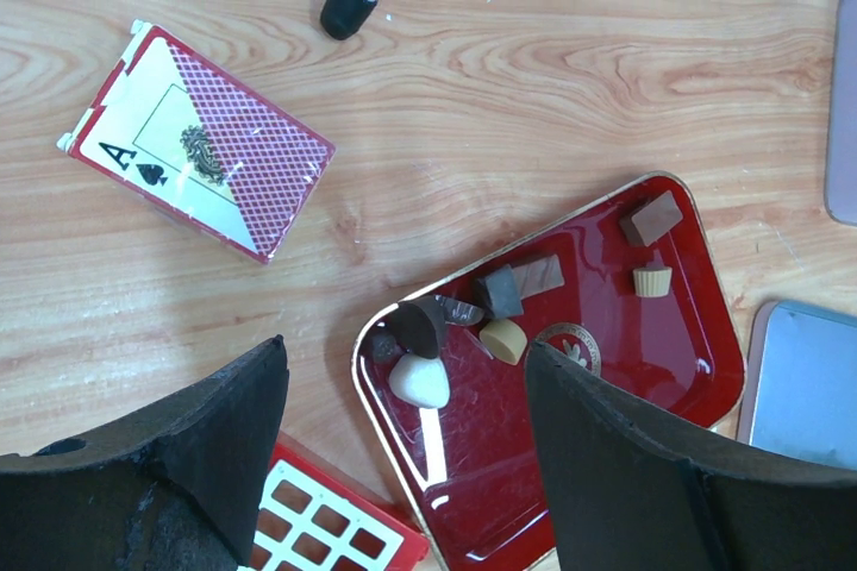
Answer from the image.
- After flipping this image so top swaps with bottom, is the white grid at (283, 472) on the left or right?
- left
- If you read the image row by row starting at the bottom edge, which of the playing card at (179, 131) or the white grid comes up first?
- the white grid
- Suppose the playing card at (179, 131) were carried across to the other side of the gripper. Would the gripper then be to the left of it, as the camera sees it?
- yes
